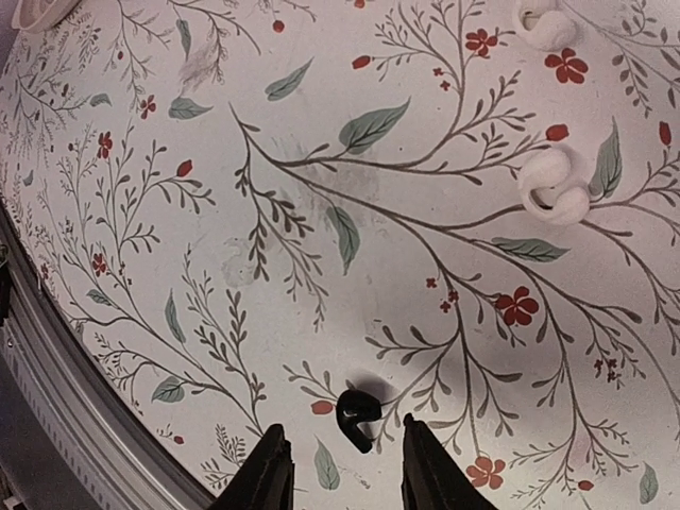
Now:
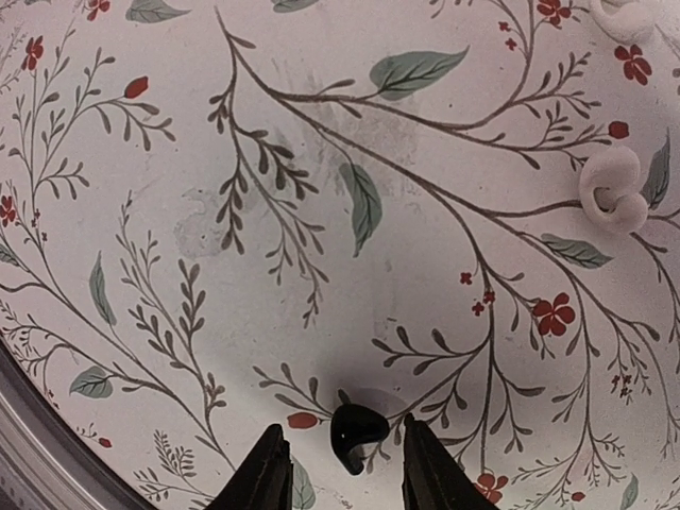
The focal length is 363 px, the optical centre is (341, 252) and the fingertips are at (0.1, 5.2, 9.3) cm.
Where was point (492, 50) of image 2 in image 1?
[429, 95]
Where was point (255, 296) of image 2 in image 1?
[279, 311]
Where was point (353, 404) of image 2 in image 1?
[356, 391]
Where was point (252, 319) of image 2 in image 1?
[279, 328]
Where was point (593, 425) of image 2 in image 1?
[583, 410]
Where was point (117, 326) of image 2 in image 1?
[186, 343]
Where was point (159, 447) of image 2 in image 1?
[220, 439]
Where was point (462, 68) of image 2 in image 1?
[407, 117]
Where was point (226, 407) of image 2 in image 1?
[267, 400]
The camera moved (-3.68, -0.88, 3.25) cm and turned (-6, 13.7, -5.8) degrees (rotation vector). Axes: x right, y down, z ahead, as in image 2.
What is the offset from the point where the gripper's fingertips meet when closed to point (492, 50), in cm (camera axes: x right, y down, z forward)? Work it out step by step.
Same point in image 1: (429, 95)
Lens distortion: too large to triangulate
Depth ≈ 9.4 cm
Right of the camera ≈ 4.7 cm
Down from the camera ≈ -6.3 cm
Offset = (right, down, depth) - fingertips = (4.7, -6.3, 9.4) - (0.1, 5.2, 9.3) = (4.6, -11.5, 0.1) cm
Is that point where the fingertips would close? no
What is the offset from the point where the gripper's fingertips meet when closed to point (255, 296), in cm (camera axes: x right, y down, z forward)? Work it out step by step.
Same point in image 1: (279, 311)
Lens distortion: small
Without the rotation = (279, 311) rotated by (6, -13.7, 5.8) degrees = (181, 264)
Disparity in x = 181 - 255 = -74 px
Pixels from centre = 181 - 341 = -160 px
Depth = (focal length × move right - pixels from centre × move ahead) / disparity = (363 × (-3.68) - (-160) × 3.25) / (-74) = (-1335.84 - (-520)) / (-74) = -815.84 / (-74) = 11.0 cm
Right of the camera = (x - centre x) × depth / focal length = (255 - 341) × 11.0 / 363 = -2.6 cm
Down from the camera = (y - centre y) × depth / focal length = (296 - 252) × 11.0 / 363 = 1.3 cm
Offset = (right, down, depth) - fingertips = (-2.6, 1.3, 11.0) - (0.1, 5.2, 9.3) = (-2.7, -3.9, 1.7) cm
Is that point where the fingertips would close? no
